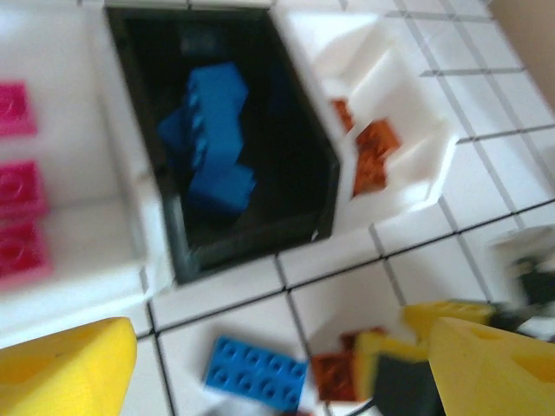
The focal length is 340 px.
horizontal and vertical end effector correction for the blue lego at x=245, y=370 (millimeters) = 21 to the left, 117 down
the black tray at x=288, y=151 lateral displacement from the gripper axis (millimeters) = 7 to the right
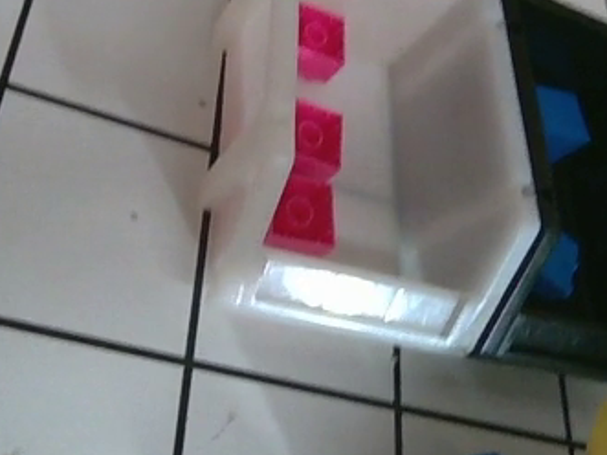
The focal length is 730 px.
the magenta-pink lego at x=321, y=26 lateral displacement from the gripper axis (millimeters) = 50 to the right
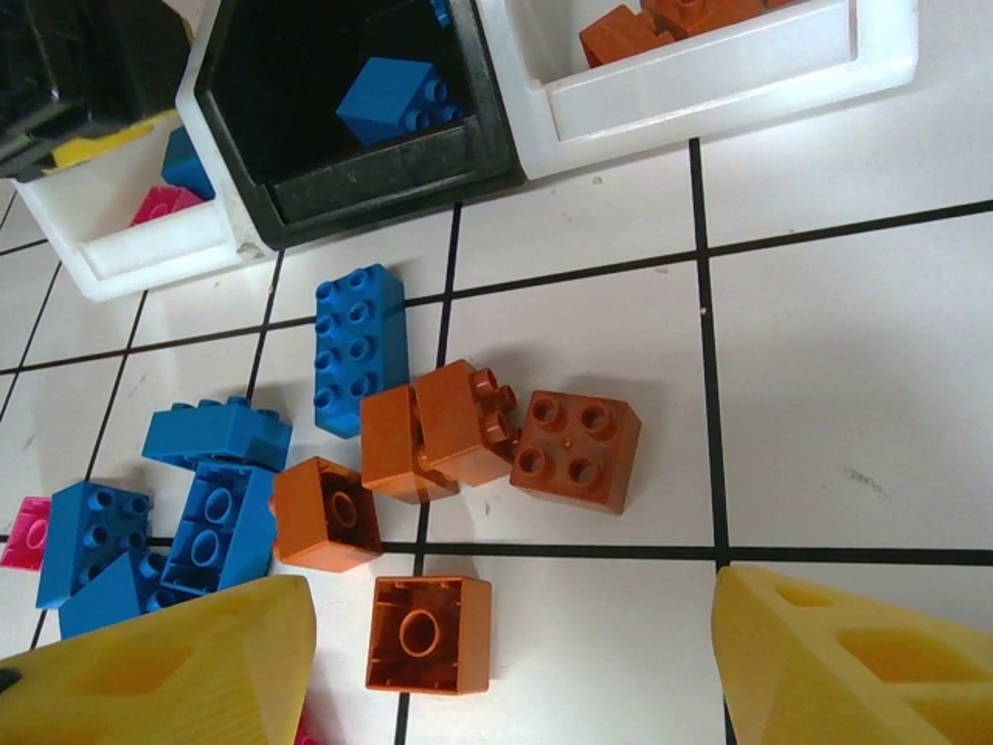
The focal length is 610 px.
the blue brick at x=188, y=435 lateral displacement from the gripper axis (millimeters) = 123 to the left
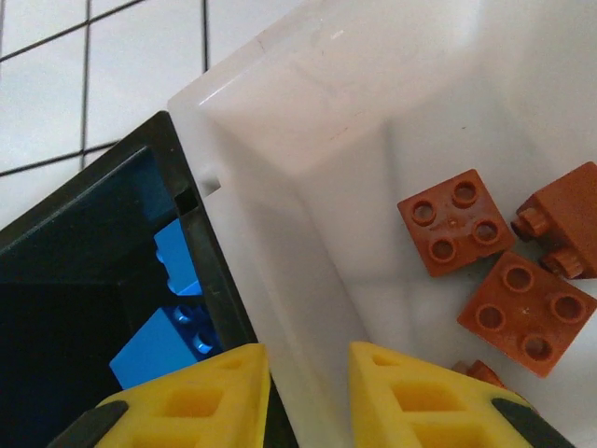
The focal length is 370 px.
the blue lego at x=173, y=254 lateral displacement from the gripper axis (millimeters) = 58 to the left
